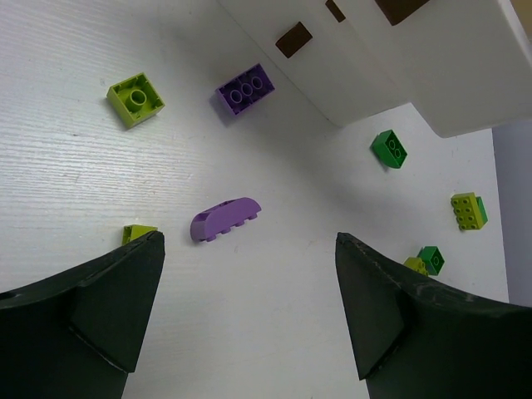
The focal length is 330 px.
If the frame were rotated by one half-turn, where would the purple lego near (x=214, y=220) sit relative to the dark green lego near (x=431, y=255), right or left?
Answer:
right
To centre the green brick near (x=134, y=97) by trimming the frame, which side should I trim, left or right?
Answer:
right
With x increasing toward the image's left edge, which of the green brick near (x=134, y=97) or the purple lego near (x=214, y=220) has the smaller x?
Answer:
the purple lego
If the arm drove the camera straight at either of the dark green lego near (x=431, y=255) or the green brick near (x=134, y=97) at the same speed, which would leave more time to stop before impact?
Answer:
the dark green lego
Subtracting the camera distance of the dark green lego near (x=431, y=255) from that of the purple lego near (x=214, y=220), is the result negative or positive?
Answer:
negative
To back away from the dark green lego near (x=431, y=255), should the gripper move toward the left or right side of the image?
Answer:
left
